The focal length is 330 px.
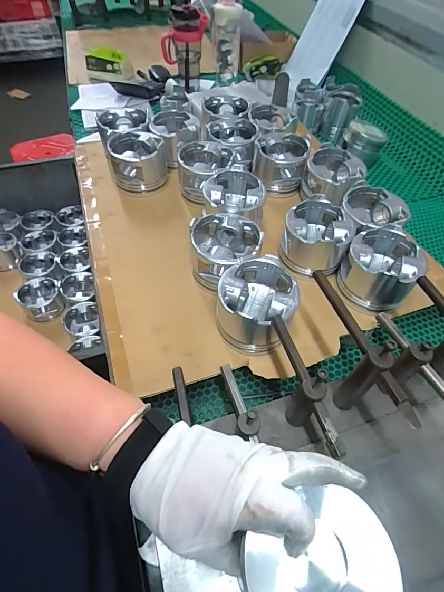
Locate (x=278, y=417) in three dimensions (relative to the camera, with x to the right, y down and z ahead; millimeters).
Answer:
(64, 137, 371)

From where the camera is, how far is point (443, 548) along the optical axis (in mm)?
294

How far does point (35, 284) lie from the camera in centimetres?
91.2

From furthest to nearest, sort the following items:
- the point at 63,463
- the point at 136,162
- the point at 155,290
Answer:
1. the point at 136,162
2. the point at 155,290
3. the point at 63,463

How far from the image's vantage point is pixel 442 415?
374 millimetres

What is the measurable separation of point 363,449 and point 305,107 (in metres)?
0.942

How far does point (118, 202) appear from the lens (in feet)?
2.065

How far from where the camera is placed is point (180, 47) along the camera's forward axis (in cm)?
106.4

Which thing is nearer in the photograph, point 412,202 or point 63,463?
point 63,463

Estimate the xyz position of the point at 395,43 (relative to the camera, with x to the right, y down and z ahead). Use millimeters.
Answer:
(538, -781, 1015)

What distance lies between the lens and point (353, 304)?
50.2cm

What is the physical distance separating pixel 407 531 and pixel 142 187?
617mm

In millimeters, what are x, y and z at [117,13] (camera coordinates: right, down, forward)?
(-543, -1469, 1709)

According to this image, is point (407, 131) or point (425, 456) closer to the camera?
point (425, 456)

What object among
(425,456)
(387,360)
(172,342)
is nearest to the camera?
(387,360)

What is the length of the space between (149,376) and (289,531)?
245 millimetres

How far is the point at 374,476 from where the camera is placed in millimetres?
327

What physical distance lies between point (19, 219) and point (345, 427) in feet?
3.816

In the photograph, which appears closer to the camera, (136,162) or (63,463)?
(63,463)

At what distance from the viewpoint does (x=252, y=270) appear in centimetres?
45.0

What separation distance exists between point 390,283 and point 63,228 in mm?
1005

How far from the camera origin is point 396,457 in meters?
0.344

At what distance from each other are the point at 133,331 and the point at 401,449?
13.84 inches
